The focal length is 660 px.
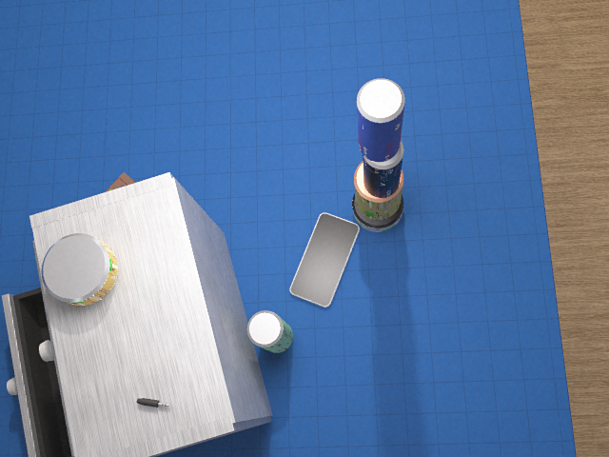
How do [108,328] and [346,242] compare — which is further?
[346,242]

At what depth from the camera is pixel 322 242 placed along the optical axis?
1.108 meters

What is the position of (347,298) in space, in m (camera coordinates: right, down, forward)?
(0.071, 0.115, 1.089)

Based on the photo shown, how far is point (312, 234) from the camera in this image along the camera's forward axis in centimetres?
111.3

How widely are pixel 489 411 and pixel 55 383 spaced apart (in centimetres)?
69.7

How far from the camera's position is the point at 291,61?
3.955 ft

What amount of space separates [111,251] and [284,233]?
37.0cm

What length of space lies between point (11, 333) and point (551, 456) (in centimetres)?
85.1

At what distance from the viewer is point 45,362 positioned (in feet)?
3.560

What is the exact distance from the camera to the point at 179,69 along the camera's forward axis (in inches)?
48.17

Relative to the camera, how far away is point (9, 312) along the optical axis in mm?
1042

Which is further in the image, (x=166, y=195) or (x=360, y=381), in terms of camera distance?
(x=360, y=381)

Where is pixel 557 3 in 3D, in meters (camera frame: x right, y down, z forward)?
(0.829, -0.738, 2.169)

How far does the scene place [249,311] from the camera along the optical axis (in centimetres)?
110.0

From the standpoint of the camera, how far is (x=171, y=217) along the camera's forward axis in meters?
0.833

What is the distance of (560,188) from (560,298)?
0.336 metres

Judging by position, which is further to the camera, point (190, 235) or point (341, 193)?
point (341, 193)
